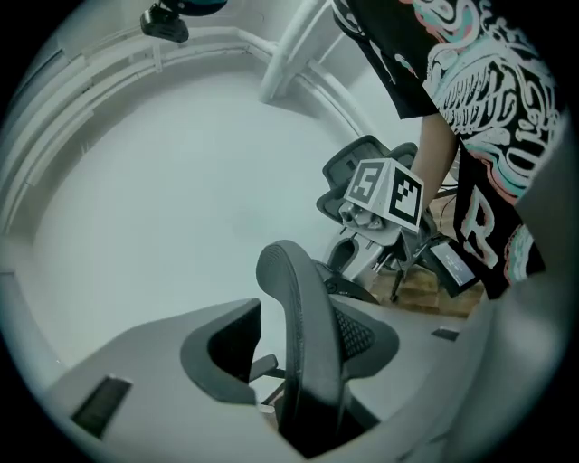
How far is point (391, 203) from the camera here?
0.411ft

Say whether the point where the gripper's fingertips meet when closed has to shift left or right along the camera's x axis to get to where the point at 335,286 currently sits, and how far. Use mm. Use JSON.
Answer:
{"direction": "right", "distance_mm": 41}

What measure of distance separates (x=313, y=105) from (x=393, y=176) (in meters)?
1.73

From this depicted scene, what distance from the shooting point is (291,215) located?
1016mm

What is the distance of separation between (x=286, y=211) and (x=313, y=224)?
0.26 meters

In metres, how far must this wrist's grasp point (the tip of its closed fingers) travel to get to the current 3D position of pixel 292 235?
0.89

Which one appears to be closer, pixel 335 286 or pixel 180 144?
pixel 335 286

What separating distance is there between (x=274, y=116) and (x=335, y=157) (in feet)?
3.20

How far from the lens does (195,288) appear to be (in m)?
0.69

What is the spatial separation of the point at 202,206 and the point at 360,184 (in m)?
0.87

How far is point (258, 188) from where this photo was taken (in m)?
0.93

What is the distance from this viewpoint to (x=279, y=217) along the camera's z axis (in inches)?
38.22

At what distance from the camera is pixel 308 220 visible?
1.07 m

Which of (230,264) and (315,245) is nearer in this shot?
(230,264)

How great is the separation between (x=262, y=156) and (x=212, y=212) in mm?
568

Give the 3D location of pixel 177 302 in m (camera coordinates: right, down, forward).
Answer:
(-0.665, 0.429, 0.626)

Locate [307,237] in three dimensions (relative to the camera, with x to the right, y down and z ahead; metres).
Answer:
(0.141, 0.051, 1.053)

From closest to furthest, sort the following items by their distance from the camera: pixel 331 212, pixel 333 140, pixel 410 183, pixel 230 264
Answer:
pixel 410 183
pixel 331 212
pixel 230 264
pixel 333 140

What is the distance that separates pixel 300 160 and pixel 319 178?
0.773ft

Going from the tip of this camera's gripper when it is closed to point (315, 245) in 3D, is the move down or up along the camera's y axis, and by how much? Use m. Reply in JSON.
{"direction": "down", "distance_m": 0.064}

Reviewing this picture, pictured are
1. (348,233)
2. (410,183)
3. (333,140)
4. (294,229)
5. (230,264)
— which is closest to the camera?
(410,183)

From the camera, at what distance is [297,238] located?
1016 millimetres

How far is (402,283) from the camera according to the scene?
2.914 feet

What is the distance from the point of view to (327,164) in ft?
1.95

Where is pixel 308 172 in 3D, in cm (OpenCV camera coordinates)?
(17.5, -51.7, 113.7)

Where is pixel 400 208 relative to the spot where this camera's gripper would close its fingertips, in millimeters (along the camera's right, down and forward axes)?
(117, -79, 17)

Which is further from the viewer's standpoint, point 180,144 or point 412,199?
point 180,144
